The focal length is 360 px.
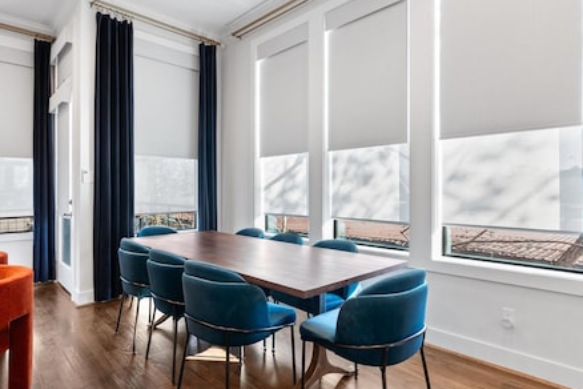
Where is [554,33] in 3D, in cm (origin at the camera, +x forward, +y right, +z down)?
(245, 174, -107)

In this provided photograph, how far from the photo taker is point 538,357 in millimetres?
2487

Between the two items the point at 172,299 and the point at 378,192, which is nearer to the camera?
the point at 172,299

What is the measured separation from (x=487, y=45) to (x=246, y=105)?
9.68 feet

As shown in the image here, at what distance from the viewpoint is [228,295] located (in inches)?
71.8

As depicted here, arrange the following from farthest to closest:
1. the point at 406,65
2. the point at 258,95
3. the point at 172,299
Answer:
the point at 258,95, the point at 406,65, the point at 172,299

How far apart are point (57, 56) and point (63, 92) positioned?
2.23 feet

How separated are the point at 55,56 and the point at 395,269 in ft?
16.3

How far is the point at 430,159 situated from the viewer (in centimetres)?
301

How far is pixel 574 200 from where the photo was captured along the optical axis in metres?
2.42

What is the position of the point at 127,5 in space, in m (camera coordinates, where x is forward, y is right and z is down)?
(4.15, -1.98, -2.26)

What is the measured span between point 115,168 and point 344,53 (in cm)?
285

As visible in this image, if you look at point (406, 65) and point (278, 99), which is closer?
point (406, 65)

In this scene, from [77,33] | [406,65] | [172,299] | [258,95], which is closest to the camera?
[172,299]

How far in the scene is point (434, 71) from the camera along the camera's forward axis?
9.78 ft

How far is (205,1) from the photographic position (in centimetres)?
421

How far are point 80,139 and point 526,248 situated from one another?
432cm

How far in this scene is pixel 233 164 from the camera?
5.09 metres

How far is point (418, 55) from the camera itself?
305 cm

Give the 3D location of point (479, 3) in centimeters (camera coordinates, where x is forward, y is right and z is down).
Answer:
(276, 142, -145)

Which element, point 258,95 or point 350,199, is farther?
point 258,95

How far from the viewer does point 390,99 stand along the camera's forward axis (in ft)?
10.8

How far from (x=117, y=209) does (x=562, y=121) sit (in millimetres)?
4192
